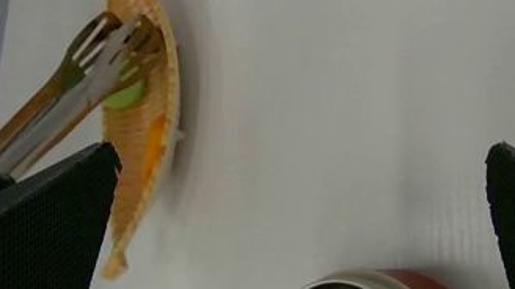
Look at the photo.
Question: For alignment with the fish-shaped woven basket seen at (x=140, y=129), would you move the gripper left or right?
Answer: left

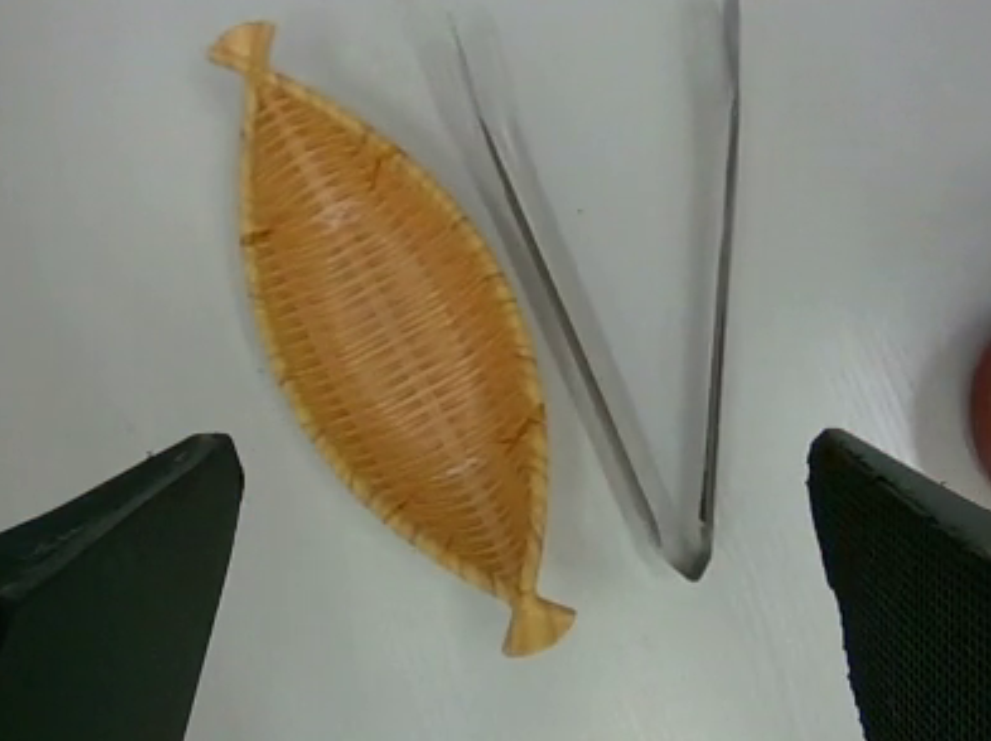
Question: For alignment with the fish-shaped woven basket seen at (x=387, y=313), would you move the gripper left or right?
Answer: left

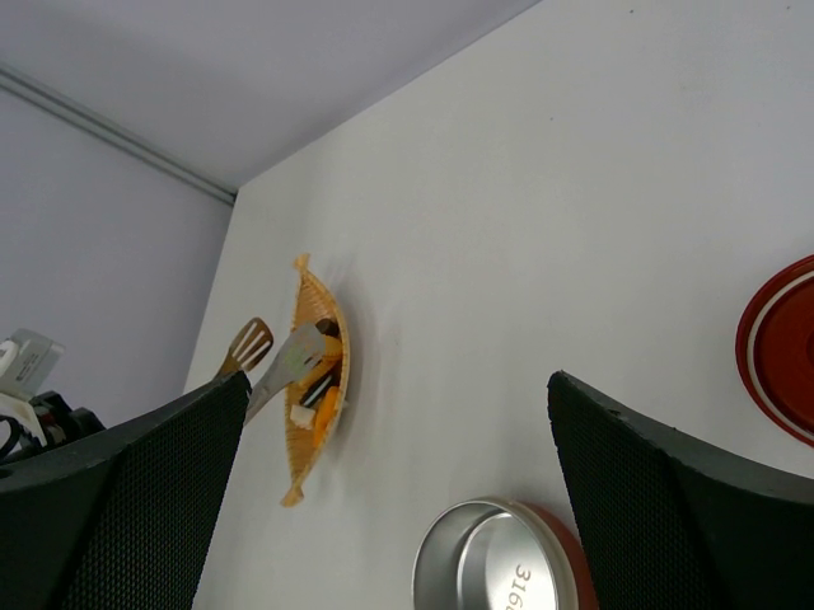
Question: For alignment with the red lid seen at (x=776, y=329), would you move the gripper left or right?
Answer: right

